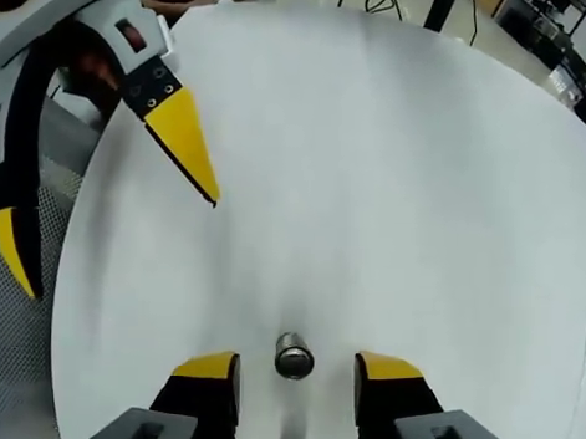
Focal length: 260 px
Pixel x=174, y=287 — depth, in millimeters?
149 mm
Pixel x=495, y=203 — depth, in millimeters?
188 mm
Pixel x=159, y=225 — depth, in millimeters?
164 mm
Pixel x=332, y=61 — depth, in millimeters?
237 mm
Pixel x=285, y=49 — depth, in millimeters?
243 mm
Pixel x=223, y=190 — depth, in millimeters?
175 mm
